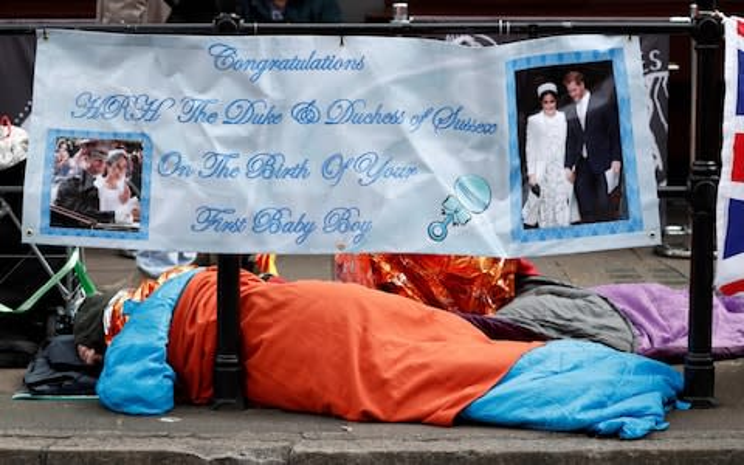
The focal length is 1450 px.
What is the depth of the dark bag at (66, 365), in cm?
565.2
